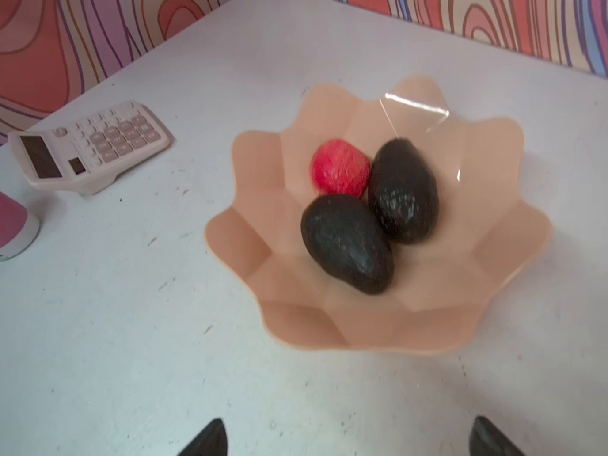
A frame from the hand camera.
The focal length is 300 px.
> Sweeping your eyes across this photo in one direction, from which side, left or right, should you start so that the calculator at 73,157 is seen before the red fruit at 338,162?
a) right
b) left
b)
> Would the horizontal pixel coordinate of the centre be larger than that of the bowl at 491,234?
a) yes
b) no
b)
> Would the dark avocado at 347,244 need a longer hook than the calculator at 73,157 to pull it in to the camera?
a) yes
b) no
b)
> In Hebrew reading order, which of the calculator at 73,157 or the red fruit at 338,162 would be read first?
a) the calculator
b) the red fruit
b)
